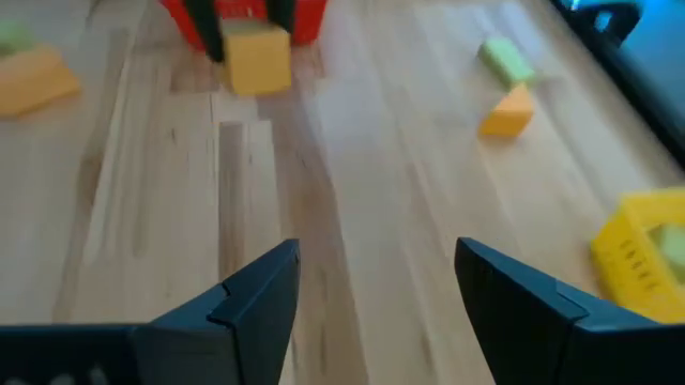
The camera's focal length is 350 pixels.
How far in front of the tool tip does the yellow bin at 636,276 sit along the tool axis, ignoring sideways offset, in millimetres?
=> 105 millimetres.
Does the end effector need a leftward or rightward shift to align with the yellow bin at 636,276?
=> Right.
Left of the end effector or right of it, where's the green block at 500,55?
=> Right.
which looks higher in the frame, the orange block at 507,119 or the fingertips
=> The orange block at 507,119.
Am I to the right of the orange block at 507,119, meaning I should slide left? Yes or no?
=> No.
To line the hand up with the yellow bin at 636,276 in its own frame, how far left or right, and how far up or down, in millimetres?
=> 184 millimetres to the right and 80 millimetres down.
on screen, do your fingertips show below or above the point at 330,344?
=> Above.
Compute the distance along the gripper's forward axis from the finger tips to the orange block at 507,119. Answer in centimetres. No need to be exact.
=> 22 centimetres.
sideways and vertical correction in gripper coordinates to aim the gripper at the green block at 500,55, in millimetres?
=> 147 millimetres to the right and 64 millimetres up.
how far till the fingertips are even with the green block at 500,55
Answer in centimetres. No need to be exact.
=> 30 centimetres.
